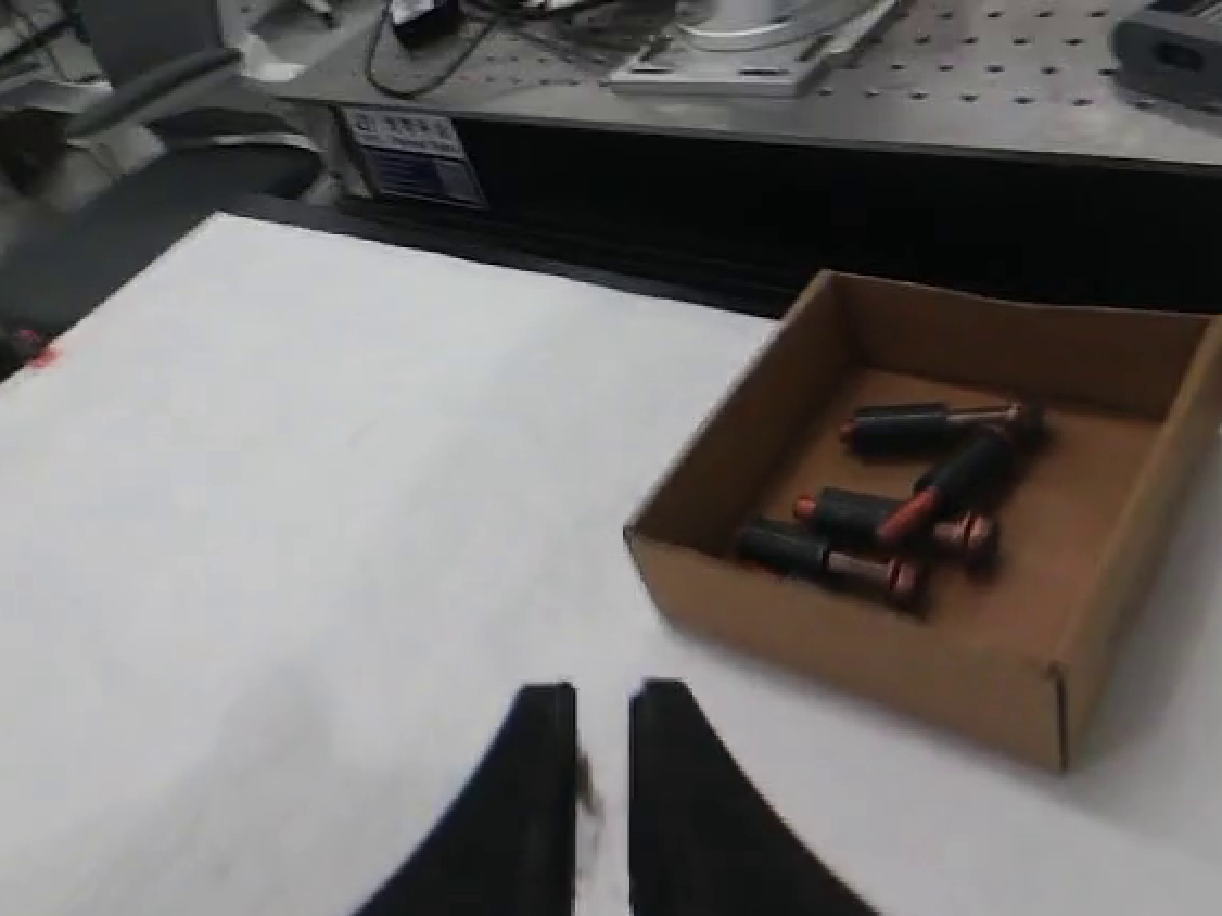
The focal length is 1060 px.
The width across the box at (1006,660) works out to 174 mm.
Between the box at (1006,660) and the white cloth at (237,569), the greater distance from the camera belongs to the white cloth.
